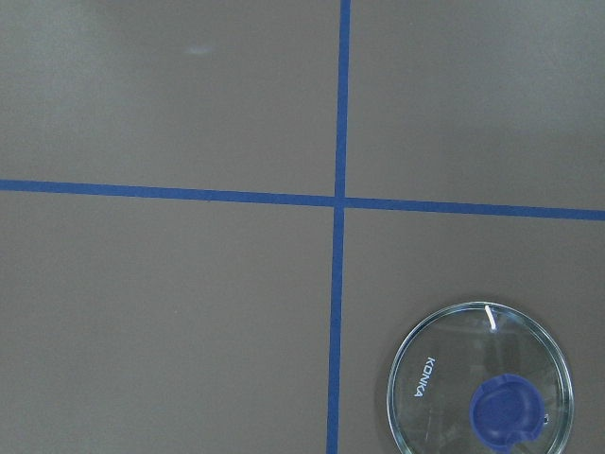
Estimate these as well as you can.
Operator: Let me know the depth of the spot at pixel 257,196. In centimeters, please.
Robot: 41.8 centimeters.
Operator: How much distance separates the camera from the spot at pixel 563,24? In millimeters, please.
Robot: 451 millimeters.
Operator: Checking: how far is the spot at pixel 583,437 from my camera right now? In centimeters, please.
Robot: 41.0 centimeters.
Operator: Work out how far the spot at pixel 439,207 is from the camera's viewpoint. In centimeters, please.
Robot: 42.5 centimeters.
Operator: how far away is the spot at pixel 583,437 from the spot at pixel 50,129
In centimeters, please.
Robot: 58.2 centimeters.
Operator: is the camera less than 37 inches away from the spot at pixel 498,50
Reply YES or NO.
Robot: YES.
